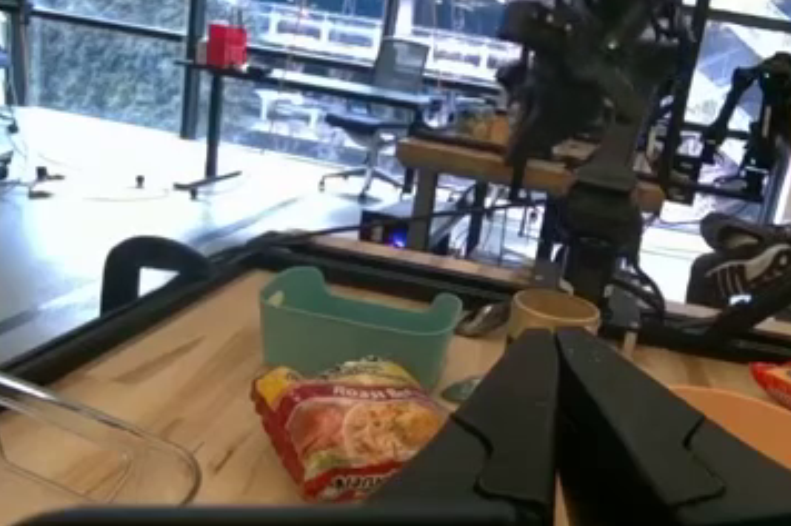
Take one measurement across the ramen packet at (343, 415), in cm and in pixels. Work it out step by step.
Real size: about 9.8 cm
Edges: (280, 456), (407, 375)
Size in the image = sqrt((407 - 280)^2 + (456 - 375)^2) = 151 px
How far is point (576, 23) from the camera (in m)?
0.60
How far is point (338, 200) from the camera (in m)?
4.41
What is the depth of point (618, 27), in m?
0.60
